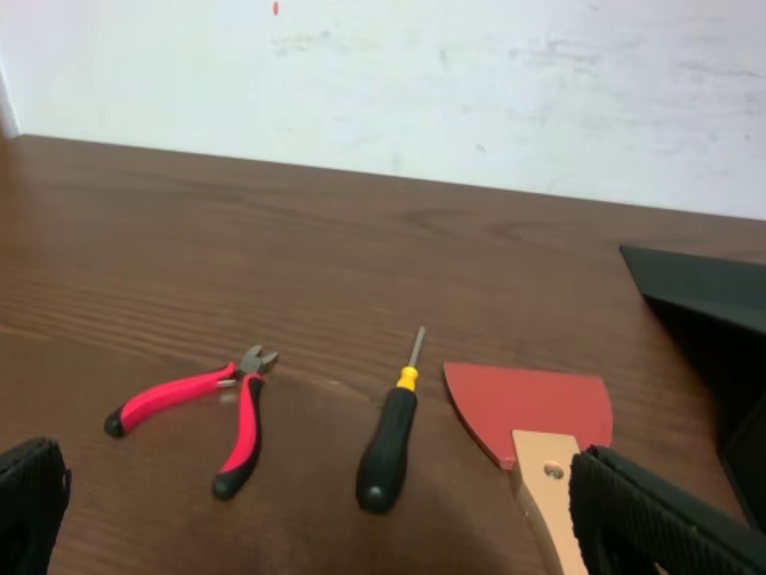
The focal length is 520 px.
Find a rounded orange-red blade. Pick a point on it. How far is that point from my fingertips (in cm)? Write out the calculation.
Where the fingertips would meet: at (316, 472), depth ≈ 9.5 cm
Rounded orange-red blade: at (506, 400), depth ≈ 30.5 cm
Forward = object depth - fingertip depth = 30.5 - 9.5 = 21.0 cm
Right of the fingertips ≈ 11.0 cm
Down from the fingertips ≈ 3.2 cm
Total distance = sqrt(forward^2 + right^2 + down^2) = sqrt(21.0^2 + 11.0^2 + 3.2^2) = 23.9 cm
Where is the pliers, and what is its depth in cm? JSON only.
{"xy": [181, 390], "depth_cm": 30.9}
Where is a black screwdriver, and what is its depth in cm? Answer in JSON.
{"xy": [383, 463], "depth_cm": 26.3}
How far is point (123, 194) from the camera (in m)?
0.55
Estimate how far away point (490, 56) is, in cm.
50.5
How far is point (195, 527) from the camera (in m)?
0.25
